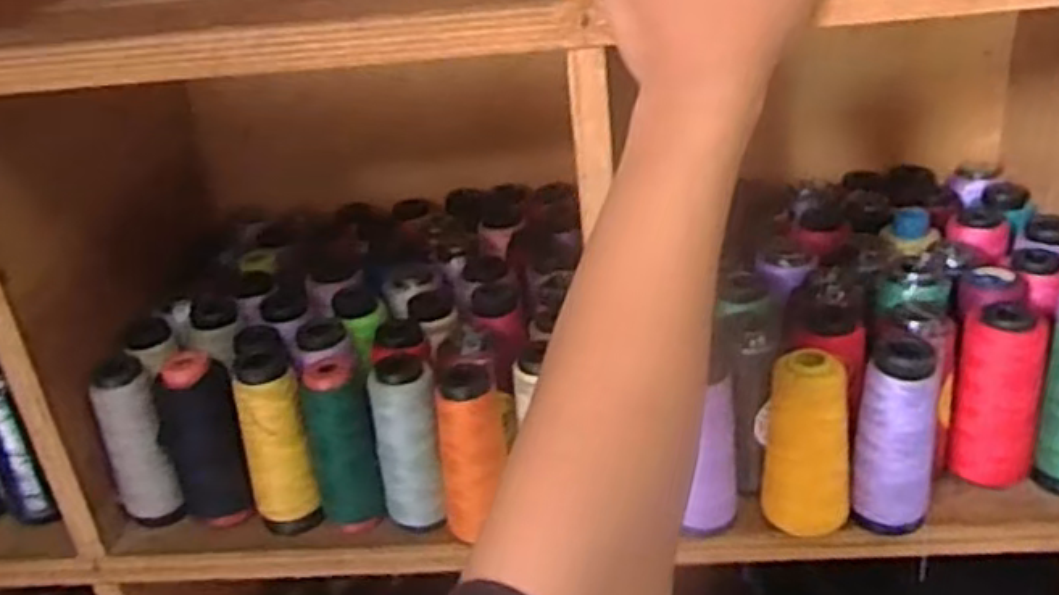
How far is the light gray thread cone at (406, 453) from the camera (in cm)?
57.8
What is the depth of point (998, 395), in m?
0.554
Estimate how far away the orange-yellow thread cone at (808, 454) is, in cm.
54.7
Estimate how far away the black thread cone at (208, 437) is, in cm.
60.2
